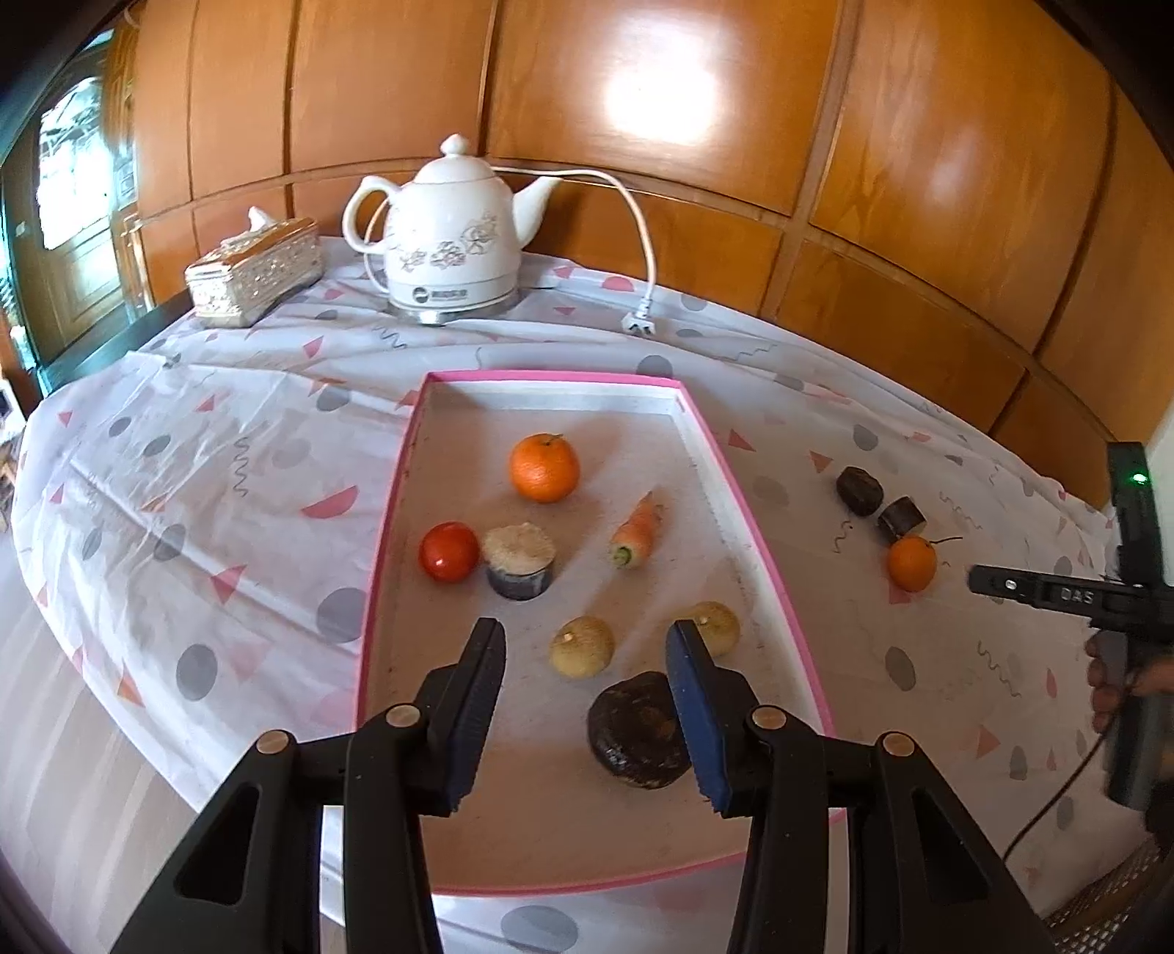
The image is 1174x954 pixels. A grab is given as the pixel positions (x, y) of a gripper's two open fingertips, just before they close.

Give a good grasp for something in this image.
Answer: [[465, 570], [573, 572]]

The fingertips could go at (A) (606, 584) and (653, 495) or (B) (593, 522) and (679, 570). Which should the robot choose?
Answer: B

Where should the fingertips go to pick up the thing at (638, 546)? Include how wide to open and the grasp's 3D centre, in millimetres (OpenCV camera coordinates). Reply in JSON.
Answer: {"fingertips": [[600, 531], [664, 553]], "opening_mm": 36, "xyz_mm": [26, 17, 243]}

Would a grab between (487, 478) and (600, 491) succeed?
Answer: Yes

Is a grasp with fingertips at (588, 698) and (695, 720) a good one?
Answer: No

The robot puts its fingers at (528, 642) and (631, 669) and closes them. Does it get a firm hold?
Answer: Yes

